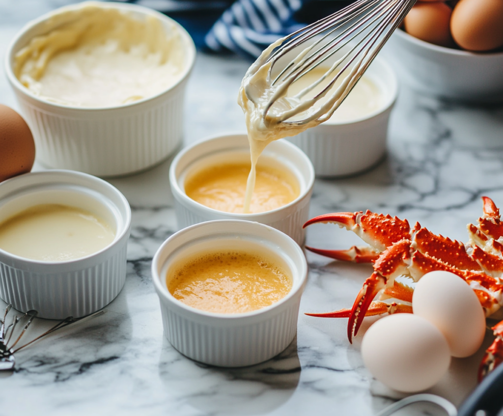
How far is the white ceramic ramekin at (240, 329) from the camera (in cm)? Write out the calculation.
Edge pixels: (151, 275), (307, 275)
Actual span ≈ 10.1 cm
Apparent span = 307 − 151 = 156 px
Focal length ≈ 1290 px
Distance = focal length × actual span ÷ apparent span = 1290 × 10.1 ÷ 156 = 83.5 cm
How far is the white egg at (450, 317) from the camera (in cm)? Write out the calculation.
Edge pixels: (421, 277), (481, 343)
Actual span ≈ 5.6 cm
Apparent span = √((481 − 421)² + (343 − 277)²) = 89 px
Distance = focal length × actual span ÷ apparent span = 1290 × 5.6 ÷ 89 = 81.2 cm
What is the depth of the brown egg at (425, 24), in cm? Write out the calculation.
Edge pixels: (404, 23), (449, 23)
Actual span ≈ 3.6 cm
Apparent span = 449 − 404 = 45 px
Distance = focal length × actual span ÷ apparent span = 1290 × 3.6 ÷ 45 = 103.2 cm
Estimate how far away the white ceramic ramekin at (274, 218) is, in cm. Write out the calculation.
Edge pixels: (169, 182), (314, 182)
Actual span ≈ 10.5 cm
Apparent span = 314 − 169 = 145 px
Distance = focal length × actual span ÷ apparent span = 1290 × 10.5 ÷ 145 = 93.4 cm
